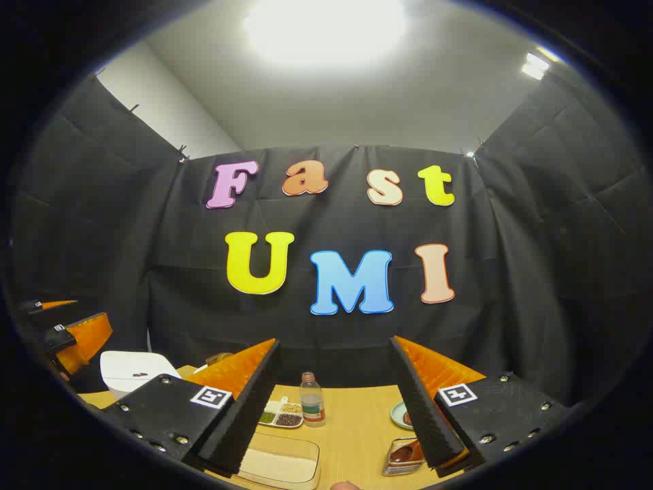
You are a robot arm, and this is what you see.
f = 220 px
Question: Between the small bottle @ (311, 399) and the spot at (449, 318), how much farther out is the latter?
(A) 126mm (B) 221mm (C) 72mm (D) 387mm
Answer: D

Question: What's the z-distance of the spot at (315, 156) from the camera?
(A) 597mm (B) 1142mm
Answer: B

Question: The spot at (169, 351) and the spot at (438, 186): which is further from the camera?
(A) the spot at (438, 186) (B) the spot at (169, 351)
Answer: A

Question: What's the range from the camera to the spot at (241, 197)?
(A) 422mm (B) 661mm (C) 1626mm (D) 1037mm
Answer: D

